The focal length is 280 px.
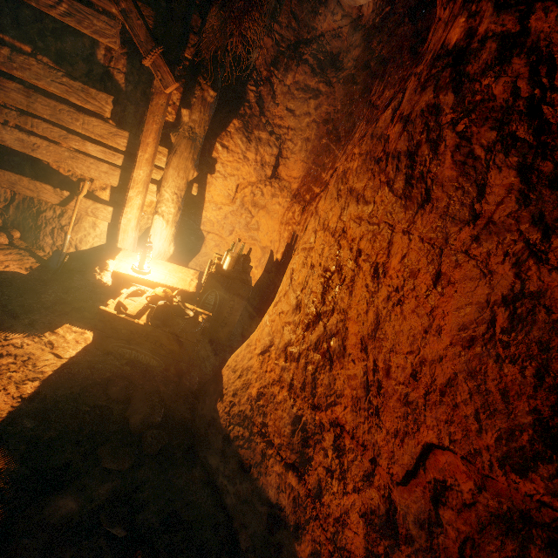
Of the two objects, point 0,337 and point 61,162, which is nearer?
point 0,337

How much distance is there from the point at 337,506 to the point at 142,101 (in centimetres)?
454

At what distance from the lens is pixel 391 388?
1.40 meters

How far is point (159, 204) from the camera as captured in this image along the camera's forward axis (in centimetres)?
372

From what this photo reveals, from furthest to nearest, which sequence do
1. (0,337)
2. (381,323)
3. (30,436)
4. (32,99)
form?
(32,99), (0,337), (30,436), (381,323)

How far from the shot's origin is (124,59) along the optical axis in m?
3.39

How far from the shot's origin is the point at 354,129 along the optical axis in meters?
3.06

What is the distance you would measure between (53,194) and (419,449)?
15.5 feet

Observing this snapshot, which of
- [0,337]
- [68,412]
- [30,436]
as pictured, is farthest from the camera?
[0,337]

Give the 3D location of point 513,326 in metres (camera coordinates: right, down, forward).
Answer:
(0.75, 0.15, 0.90)

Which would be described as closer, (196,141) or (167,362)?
(167,362)

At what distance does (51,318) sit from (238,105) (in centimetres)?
356

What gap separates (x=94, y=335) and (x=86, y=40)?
344 centimetres

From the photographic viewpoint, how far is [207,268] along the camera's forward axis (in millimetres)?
3725

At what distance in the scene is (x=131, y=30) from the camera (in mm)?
2775

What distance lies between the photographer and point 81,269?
392 cm

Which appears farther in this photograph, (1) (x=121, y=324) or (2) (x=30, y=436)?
(1) (x=121, y=324)

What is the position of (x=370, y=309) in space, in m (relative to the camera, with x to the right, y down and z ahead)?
(0.53, 0.18, 1.59)

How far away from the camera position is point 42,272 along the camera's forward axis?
3646 millimetres

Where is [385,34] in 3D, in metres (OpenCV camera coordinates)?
(1.09, -2.51, 2.86)

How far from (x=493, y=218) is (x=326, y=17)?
4.16 metres

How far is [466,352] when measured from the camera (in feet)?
3.43

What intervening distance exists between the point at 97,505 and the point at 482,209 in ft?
10.0
